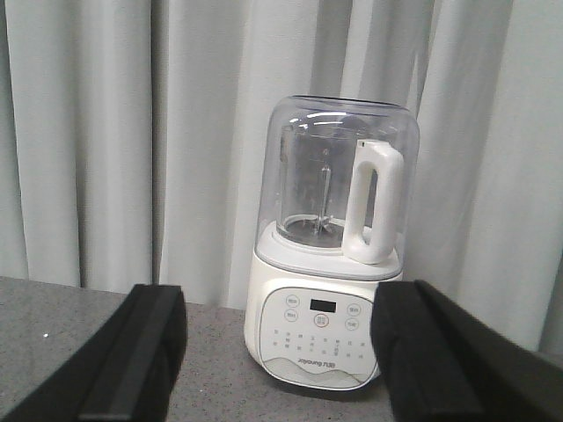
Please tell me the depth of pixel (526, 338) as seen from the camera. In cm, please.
I'd estimate 70.7cm.
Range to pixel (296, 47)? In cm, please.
The camera is 63.2cm from pixel (296, 47).
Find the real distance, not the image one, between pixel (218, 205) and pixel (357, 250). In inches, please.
Estimated: 10.8in.
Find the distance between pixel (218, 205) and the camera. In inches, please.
Around 28.8in.
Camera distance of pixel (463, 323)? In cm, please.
Roughly 8.8cm.
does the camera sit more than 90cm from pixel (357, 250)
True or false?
False
